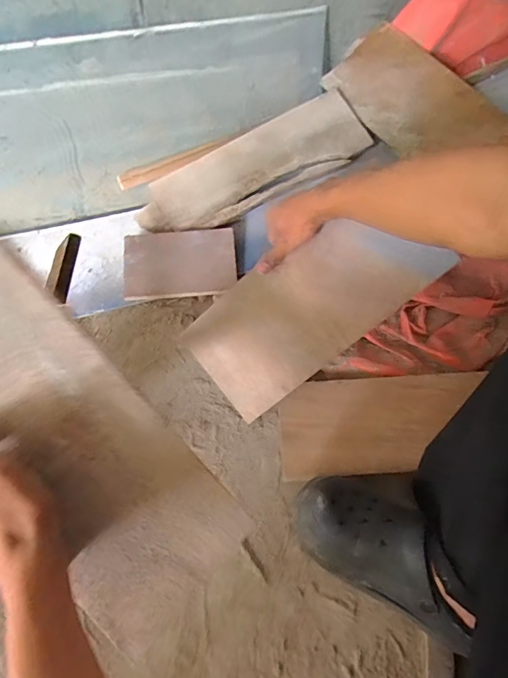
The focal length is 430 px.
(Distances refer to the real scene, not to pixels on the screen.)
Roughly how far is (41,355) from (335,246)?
15.43 inches

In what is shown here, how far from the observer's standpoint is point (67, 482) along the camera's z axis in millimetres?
359

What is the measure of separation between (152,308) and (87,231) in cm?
23.4

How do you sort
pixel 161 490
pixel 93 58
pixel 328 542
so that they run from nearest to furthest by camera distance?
pixel 161 490, pixel 328 542, pixel 93 58

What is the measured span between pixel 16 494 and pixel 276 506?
38.0cm

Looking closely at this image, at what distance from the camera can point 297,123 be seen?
2.664 feet

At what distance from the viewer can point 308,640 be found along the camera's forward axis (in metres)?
0.526

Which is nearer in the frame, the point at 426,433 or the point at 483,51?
the point at 426,433

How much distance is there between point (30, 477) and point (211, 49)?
2.734ft

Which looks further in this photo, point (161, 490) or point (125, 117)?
point (125, 117)

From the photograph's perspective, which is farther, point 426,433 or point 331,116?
point 331,116

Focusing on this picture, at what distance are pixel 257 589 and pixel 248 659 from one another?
0.242ft

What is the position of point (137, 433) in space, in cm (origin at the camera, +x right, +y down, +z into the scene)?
(-10.5, 8.6, 38.7)

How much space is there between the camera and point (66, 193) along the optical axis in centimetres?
83.5

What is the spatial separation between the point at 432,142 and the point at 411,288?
37.0 cm

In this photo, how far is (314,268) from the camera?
595 mm

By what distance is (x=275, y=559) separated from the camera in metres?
0.566

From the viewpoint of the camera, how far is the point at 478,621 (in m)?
0.457

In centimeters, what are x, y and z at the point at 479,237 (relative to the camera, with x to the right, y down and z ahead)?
(17.1, -7.7, 32.4)

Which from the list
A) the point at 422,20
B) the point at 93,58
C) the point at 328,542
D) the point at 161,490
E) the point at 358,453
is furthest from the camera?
the point at 422,20

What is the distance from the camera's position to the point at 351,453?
2.045ft

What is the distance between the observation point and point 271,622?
53.5 cm

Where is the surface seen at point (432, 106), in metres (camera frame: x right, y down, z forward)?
(0.319, -0.415, 0.767)
